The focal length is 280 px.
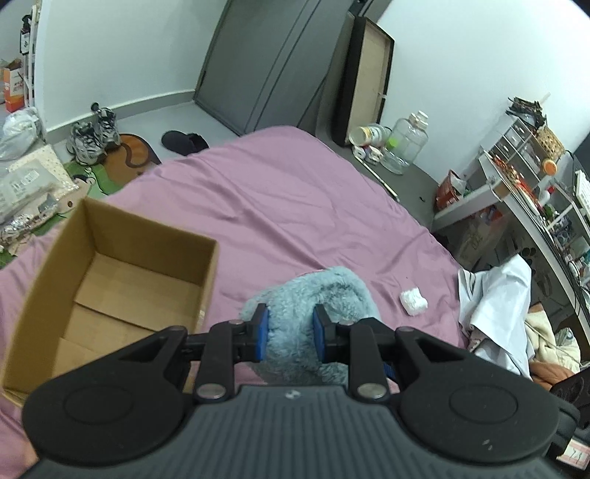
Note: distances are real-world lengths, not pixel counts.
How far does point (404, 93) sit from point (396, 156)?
12.28 inches

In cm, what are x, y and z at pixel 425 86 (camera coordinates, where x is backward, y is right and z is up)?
(-81.8, 50.3, 60.0)

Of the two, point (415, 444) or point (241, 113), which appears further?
point (241, 113)

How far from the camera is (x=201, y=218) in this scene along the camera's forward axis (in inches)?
14.44

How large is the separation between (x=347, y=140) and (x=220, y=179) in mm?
509

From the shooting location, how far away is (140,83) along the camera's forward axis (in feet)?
3.366

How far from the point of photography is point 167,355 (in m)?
0.073

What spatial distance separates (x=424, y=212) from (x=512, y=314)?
43.0cm

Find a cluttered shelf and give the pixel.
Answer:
(531, 177)

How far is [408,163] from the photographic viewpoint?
0.822 metres

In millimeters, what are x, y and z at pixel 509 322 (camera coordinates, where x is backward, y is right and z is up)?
(-388, 417, -148)

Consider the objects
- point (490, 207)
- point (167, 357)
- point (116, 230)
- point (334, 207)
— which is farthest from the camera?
point (490, 207)

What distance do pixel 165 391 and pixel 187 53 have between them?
1562mm

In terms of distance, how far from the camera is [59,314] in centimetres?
19.6

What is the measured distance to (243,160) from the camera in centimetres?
47.5

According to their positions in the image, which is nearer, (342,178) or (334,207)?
(334,207)

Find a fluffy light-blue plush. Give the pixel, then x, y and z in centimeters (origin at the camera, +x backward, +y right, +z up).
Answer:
(313,299), at (-14.7, 1.2, -2.9)

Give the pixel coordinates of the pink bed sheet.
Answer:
(280,206)

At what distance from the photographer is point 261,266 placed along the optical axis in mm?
364

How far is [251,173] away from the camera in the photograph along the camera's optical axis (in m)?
0.461
